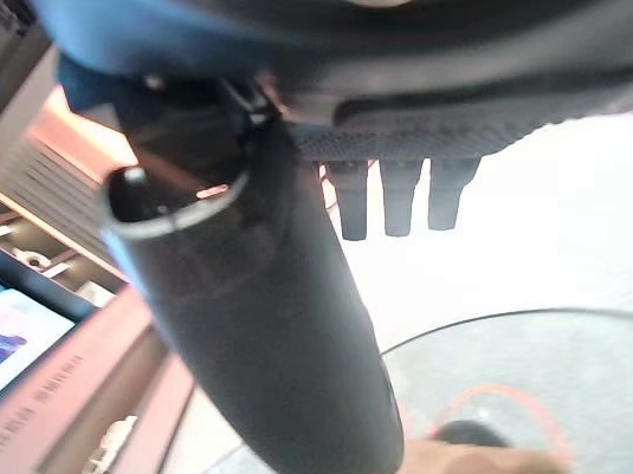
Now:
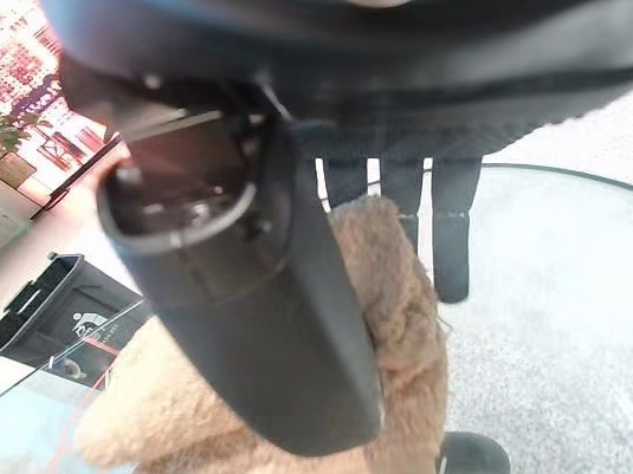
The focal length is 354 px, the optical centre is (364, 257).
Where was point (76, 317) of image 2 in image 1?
hidden
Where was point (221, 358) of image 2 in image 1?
on the gripper
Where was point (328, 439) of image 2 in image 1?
on the gripper
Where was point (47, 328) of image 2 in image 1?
hidden
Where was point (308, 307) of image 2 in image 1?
on the gripper
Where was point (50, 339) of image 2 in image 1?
hidden
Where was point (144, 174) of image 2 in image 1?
on the gripper
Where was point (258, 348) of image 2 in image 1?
on the gripper
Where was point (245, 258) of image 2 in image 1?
on the gripper
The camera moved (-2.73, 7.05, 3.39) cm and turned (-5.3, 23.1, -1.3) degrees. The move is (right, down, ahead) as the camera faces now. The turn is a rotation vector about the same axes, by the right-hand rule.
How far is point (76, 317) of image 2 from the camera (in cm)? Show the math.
Match in image 1: hidden, so can't triangulate
Depth ≈ 67.0 cm
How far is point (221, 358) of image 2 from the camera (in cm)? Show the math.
Match in image 1: it moves with the camera, so can't triangulate
Depth ≈ 6.1 cm
